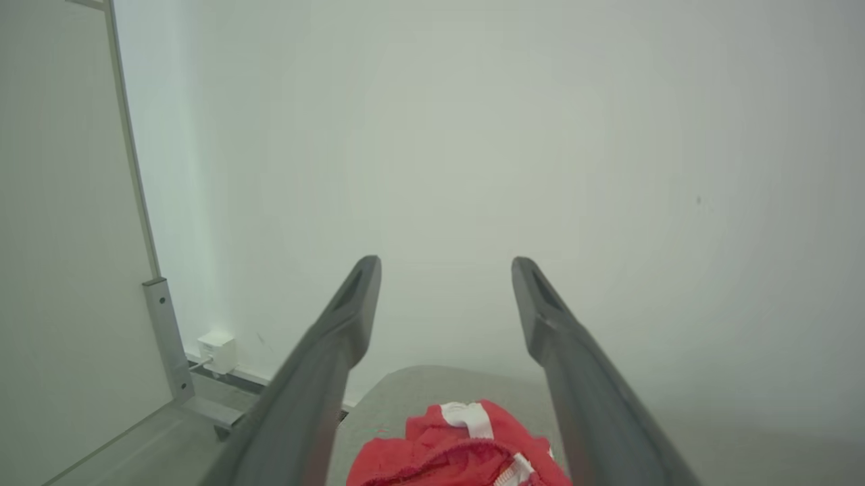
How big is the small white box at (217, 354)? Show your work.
Actual size ≈ 10.8 cm
Endpoints: (215, 331), (220, 373)
Size in pixels = √((220 − 215)² + (373 − 331)²) = 42 px
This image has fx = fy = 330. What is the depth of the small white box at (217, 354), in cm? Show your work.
Distance from the camera = focal length × actual size / size in pixels = 330 × 10.8 / 42 = 84.9 cm
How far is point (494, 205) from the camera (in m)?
0.541
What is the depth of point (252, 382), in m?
0.816
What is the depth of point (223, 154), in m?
0.716
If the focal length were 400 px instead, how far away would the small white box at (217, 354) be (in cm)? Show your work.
Distance from the camera = focal length × actual size / size in pixels = 400 × 10.8 / 42 = 102.9 cm
